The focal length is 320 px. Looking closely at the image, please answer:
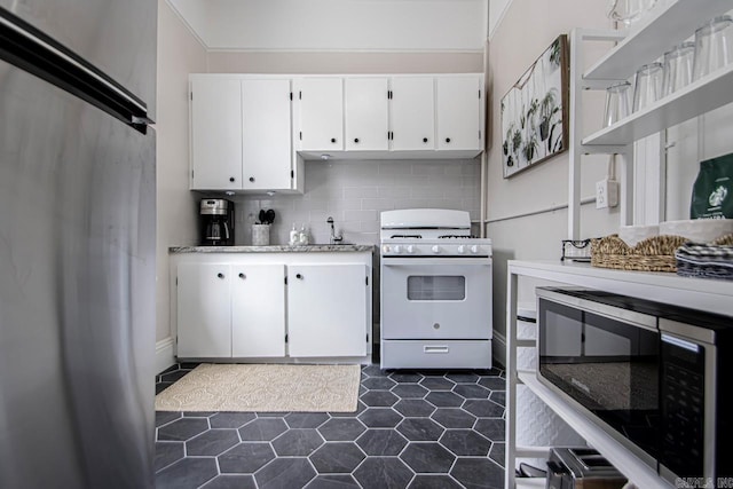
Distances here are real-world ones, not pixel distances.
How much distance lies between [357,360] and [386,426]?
2.68 ft

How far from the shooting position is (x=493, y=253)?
8.42 ft

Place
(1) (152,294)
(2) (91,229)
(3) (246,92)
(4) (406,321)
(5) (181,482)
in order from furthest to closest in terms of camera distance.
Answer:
(3) (246,92) > (4) (406,321) > (5) (181,482) > (1) (152,294) > (2) (91,229)

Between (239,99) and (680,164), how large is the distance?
2.70 meters

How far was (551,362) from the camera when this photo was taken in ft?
2.89

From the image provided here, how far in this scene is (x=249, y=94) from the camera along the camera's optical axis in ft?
8.36

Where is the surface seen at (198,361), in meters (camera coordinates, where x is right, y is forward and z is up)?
(-1.26, 2.37, -0.88)

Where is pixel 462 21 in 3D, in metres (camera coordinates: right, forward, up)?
(0.84, 2.79, 1.97)

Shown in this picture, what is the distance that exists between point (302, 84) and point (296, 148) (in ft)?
1.68

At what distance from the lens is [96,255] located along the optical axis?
0.64 metres

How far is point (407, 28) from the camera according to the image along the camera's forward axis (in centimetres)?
282

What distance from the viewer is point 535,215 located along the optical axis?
74.3 inches

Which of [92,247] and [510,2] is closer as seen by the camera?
[92,247]

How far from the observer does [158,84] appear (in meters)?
2.16

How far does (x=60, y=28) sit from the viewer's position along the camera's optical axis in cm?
55

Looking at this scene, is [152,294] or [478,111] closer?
[152,294]

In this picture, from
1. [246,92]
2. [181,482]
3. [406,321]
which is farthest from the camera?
[246,92]

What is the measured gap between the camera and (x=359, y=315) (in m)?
2.30

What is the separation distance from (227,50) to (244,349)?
8.53 ft

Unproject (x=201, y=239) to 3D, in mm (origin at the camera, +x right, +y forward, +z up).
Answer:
(-1433, 2736, 40)

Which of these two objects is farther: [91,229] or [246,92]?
[246,92]

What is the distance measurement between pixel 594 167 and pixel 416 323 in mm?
1344

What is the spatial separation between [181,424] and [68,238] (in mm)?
1377
